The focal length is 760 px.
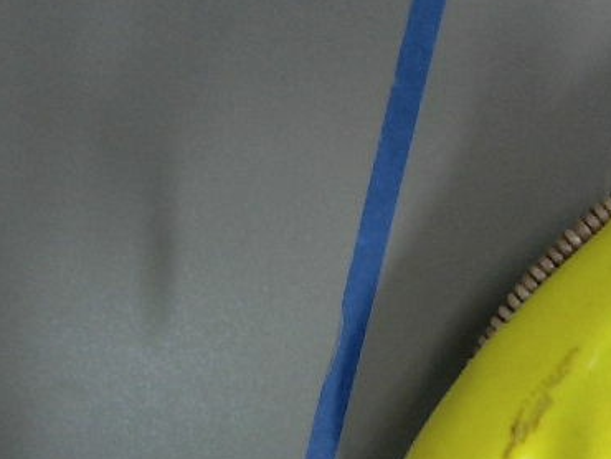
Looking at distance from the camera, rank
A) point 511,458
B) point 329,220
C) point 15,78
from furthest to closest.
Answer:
point 329,220 → point 15,78 → point 511,458

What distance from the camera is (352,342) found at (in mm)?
243

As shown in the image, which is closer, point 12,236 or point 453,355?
point 12,236

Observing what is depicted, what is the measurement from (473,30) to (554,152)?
0.047 metres

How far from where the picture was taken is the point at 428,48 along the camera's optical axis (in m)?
0.226

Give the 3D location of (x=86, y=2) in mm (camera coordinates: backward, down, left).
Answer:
(-208, -61, 59)

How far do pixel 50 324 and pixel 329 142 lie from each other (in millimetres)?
99

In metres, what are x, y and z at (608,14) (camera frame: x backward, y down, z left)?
(-0.232, -0.066, -0.092)

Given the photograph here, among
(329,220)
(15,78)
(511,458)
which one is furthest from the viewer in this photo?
(329,220)

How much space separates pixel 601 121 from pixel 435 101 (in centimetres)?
5.6

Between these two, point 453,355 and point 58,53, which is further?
point 453,355

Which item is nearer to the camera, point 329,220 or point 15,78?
point 15,78

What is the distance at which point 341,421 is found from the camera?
24.9 centimetres

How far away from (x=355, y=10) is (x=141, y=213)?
8.5 centimetres

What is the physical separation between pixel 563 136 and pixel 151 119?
127mm

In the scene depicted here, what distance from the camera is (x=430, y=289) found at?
9.59 inches

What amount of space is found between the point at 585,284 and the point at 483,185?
0.062 meters

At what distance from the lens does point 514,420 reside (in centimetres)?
17.4

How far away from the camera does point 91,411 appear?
0.234 metres

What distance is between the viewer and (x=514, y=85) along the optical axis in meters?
0.233

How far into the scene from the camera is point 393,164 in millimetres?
232

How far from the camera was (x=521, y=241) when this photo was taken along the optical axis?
24.5 centimetres

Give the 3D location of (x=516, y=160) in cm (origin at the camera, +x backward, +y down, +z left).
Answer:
(-23.8, -2.1, -6.6)
